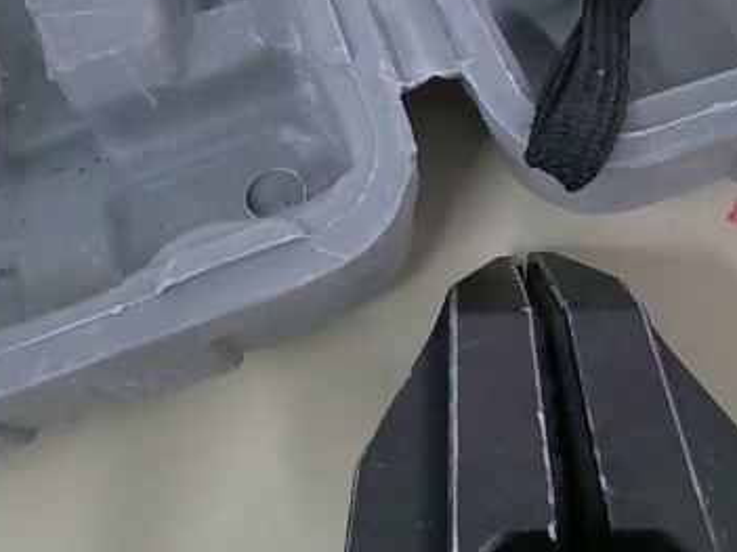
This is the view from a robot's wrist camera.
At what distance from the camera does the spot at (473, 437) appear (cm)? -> approximately 6.6 centimetres
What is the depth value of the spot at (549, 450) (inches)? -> approximately 2.5 inches
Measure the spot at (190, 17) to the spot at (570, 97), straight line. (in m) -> approximately 0.055 metres
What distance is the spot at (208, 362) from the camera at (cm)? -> approximately 9.6 centimetres
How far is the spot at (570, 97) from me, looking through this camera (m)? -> approximately 0.083 metres
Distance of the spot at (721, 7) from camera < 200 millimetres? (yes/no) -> yes
